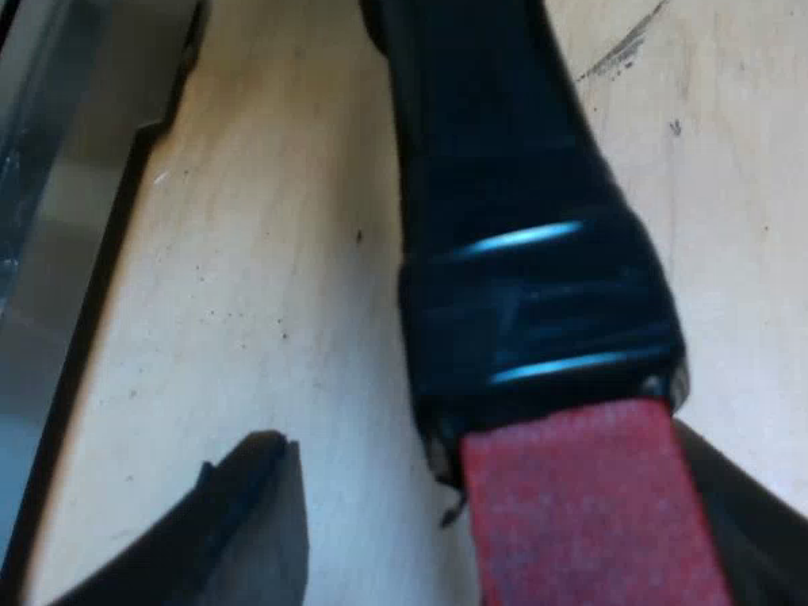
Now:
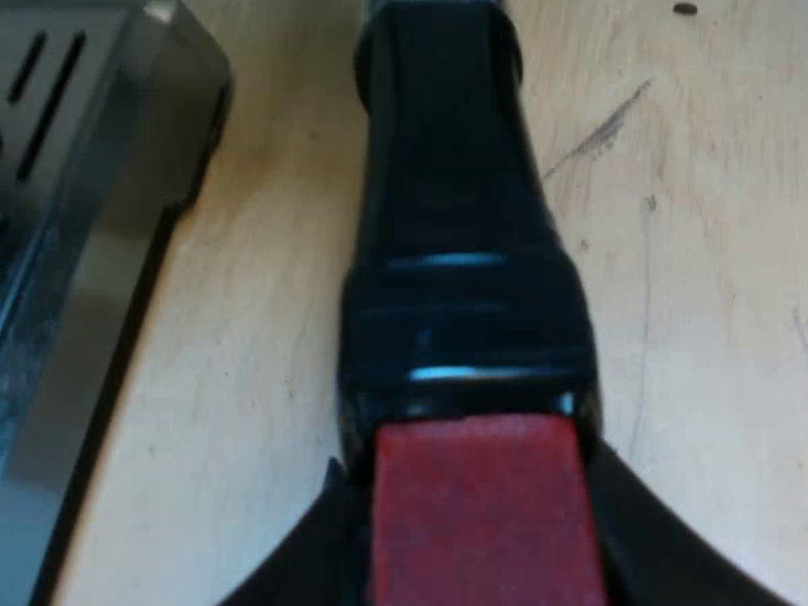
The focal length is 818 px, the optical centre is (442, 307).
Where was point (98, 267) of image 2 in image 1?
[66, 195]
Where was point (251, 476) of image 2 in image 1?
[242, 425]
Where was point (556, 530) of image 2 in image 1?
on the gripper
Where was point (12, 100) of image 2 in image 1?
out of view
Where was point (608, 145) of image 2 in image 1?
[627, 64]
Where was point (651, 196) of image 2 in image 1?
[676, 120]
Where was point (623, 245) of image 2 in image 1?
[645, 173]
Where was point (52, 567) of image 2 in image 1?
[26, 525]
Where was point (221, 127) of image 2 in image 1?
[199, 43]
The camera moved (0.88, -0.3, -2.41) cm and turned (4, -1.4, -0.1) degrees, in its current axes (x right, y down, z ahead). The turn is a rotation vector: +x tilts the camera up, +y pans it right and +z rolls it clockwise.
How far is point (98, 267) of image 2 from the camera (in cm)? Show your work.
Match in image 1: (66, 195)
Lens distortion: small
Corrected for the turn = (66, 195) rotated by (-4, 1.4, 0.1) degrees = (93, 253)
Disparity in y = 253 - 267 = -14 px
Pixels from centre = 253 - 307 = -54 px
Depth = (focal length · move down - pixels from centre · move ahead) / disparity = (818 · (-0.3) - (-54) · (-2.41)) / (-14) = (-245.4 - 130.14) / (-14) = -375.54 / (-14) = 26.8 cm
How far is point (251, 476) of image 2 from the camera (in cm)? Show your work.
Match in image 1: (242, 425)
Lens distortion: small
Corrected for the turn = (242, 425) rotated by (-4, 1.4, 0.1) degrees = (260, 483)
Disparity in x = 260 - 251 = 9 px, too small to triangulate
Depth ≈ 27.4 cm
